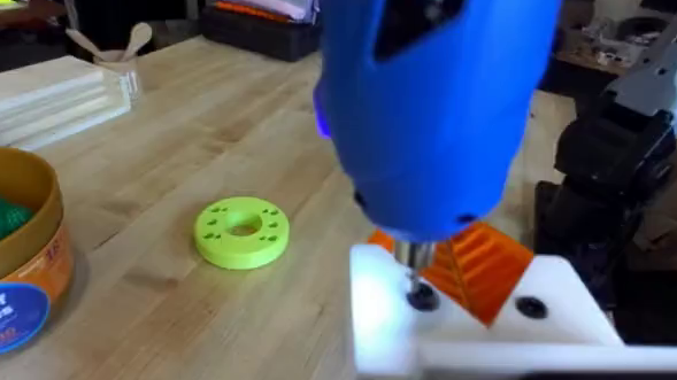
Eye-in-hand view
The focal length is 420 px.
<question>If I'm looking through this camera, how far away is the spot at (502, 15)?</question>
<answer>8.3 centimeters</answer>
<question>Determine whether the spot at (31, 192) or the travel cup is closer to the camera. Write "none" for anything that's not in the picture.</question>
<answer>none</answer>
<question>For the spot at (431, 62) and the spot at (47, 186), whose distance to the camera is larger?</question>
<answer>the spot at (47, 186)</answer>
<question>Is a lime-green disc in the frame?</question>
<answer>yes</answer>
